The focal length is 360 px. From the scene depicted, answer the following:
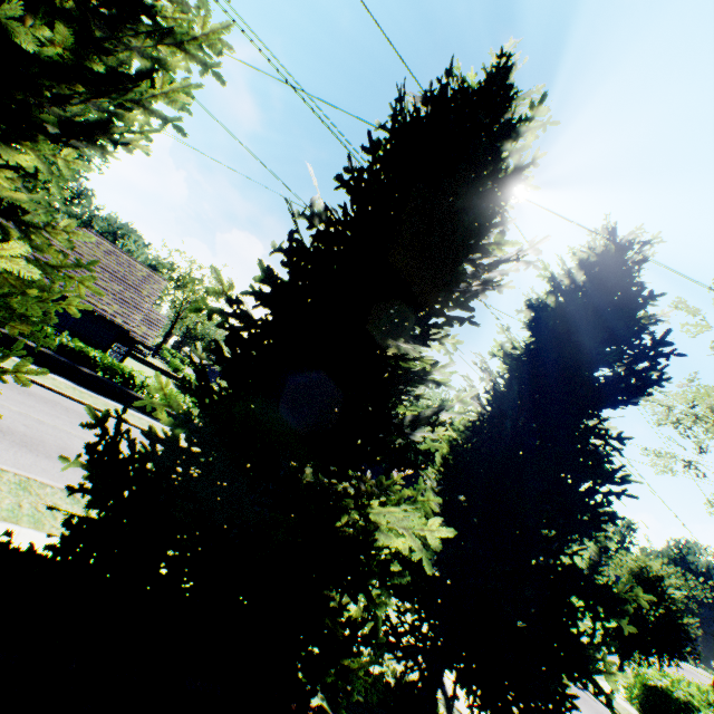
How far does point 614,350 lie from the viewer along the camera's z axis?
7164mm

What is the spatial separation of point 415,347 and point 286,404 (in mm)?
2482

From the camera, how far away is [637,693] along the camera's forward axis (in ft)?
53.5

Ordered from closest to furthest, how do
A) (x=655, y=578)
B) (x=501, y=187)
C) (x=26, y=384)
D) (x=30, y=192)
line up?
1. (x=26, y=384)
2. (x=30, y=192)
3. (x=501, y=187)
4. (x=655, y=578)

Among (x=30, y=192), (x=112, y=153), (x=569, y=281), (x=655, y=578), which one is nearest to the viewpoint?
(x=30, y=192)

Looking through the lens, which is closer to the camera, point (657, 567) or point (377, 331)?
point (377, 331)

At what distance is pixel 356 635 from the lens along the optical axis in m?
4.23

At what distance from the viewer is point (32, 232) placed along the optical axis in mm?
3699

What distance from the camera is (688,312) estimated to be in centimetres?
1923

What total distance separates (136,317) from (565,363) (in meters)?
23.3

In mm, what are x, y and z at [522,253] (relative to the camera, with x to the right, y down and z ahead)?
(2677, -1668, 5770)

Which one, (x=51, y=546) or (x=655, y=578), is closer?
(x=51, y=546)

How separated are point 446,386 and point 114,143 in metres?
5.01

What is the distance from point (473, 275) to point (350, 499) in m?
3.97

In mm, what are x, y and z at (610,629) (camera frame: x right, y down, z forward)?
(11142, 11974, 15672)

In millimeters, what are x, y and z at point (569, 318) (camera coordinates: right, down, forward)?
(5293, -959, 8891)

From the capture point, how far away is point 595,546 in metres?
71.2

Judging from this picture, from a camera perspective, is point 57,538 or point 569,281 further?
point 569,281

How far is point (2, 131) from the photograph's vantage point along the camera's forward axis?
3.55 metres

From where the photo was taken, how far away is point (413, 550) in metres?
7.33

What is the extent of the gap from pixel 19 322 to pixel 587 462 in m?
10.4

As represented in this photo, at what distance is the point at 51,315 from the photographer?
4426mm

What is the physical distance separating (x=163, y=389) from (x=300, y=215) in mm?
3569
